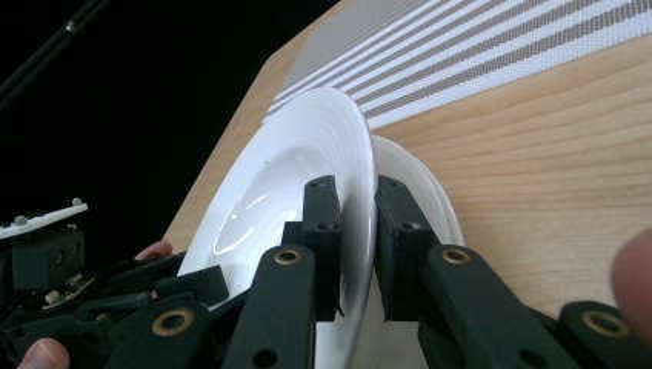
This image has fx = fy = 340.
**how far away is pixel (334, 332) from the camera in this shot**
8.2 centimeters from the camera.

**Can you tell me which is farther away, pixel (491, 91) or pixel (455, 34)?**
Pixel (455, 34) is farther.

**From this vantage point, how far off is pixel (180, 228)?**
50.3 centimeters or so.

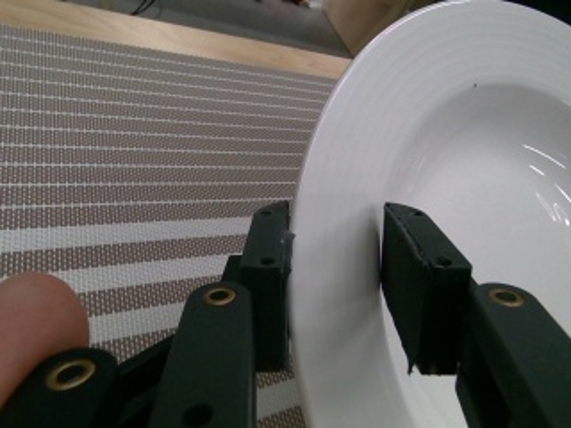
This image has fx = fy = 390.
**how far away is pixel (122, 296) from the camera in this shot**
17.4 centimeters from the camera.

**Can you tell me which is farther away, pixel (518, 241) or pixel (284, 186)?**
Pixel (284, 186) is farther.

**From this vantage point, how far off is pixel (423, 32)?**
12.2 centimeters or so.

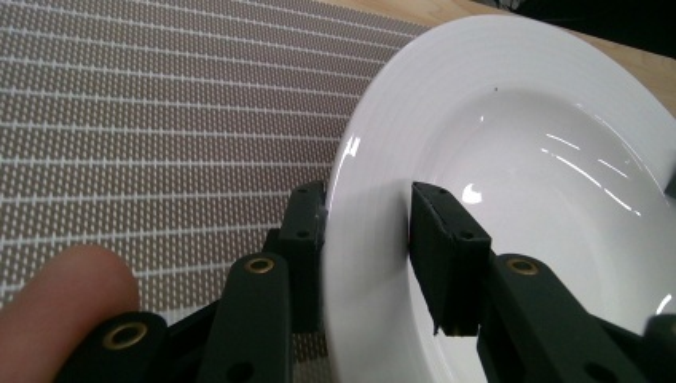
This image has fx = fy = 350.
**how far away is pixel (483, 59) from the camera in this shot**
13.3 centimeters from the camera.

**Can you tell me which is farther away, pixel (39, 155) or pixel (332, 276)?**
Pixel (39, 155) is farther.

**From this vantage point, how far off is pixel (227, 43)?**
15.6 centimeters or so.

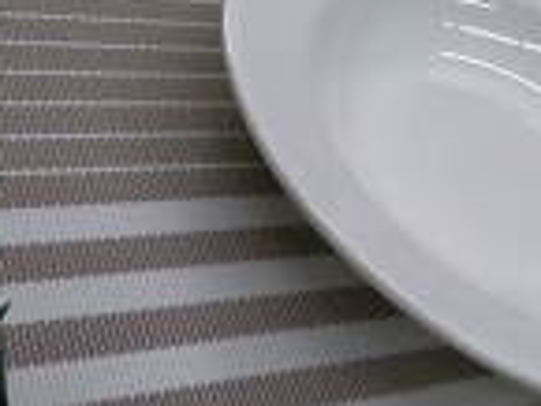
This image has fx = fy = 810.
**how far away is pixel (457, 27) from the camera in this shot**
30.4 centimeters from the camera.

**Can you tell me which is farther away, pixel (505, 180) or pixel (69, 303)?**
Pixel (505, 180) is farther.

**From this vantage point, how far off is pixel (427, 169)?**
26.7 centimeters or so.

